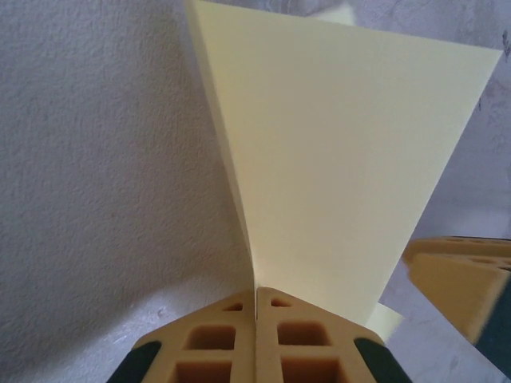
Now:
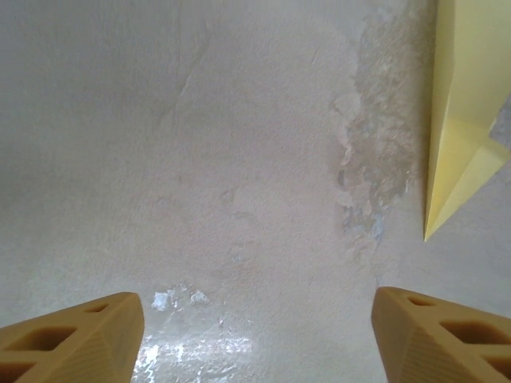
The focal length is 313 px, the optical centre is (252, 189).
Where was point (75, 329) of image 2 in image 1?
on the gripper
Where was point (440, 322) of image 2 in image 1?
on the gripper
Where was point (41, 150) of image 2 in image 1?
out of view
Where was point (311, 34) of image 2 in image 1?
out of view
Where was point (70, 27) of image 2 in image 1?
out of view
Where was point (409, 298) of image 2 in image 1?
on the gripper
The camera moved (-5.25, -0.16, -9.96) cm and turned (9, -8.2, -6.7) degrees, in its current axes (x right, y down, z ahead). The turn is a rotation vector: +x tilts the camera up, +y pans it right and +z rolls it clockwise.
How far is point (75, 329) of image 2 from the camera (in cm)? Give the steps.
Match in image 1: it moves with the camera, so can't triangulate
Depth ≈ 7.0 cm
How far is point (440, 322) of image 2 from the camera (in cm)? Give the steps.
Match in image 1: it moves with the camera, so can't triangulate
Depth ≈ 6.9 cm
